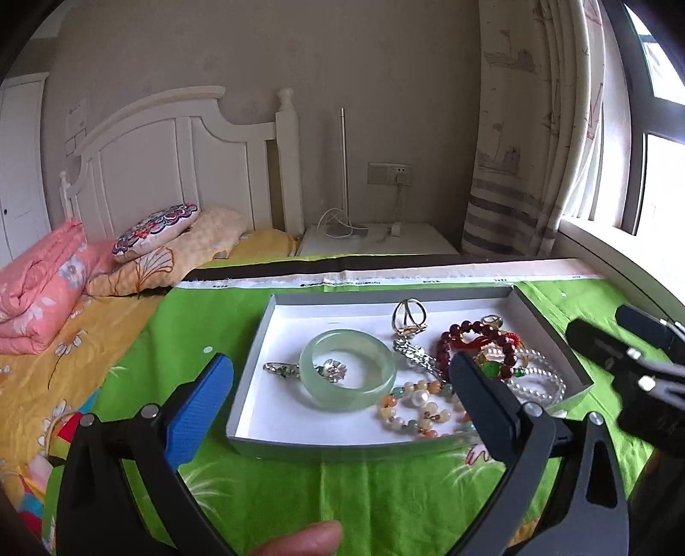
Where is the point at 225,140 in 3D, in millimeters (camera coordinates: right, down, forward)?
(-453, -555, 853)

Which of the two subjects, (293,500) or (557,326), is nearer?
(293,500)

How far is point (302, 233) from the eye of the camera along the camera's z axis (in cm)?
103.9

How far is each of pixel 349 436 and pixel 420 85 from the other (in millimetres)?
1102

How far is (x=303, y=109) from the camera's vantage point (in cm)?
83.8

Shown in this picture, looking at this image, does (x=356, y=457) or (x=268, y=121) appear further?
(x=268, y=121)

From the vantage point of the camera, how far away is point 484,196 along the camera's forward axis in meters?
0.713

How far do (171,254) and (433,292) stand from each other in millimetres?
726

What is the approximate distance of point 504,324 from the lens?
10.33 inches

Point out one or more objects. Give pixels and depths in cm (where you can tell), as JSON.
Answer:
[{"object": "white nightstand", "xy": [377, 240], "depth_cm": 88.9}, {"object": "shallow grey tray", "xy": [253, 368], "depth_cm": 20.1}, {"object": "red bead bracelet", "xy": [471, 338]}, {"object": "white headboard", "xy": [171, 163], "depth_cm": 87.7}, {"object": "curtain", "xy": [522, 128], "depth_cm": 55.2}, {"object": "pale green jade bangle", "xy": [347, 370]}]

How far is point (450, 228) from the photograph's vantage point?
3.503 feet

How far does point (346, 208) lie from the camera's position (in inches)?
38.06

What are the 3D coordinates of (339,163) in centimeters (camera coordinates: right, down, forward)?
(-0.7, -45.7, 94.9)

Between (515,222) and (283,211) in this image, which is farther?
(283,211)

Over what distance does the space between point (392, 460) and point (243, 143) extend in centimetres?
105.5

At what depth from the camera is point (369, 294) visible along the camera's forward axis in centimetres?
28.3

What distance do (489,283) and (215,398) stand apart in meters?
0.375

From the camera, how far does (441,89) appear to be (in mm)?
776
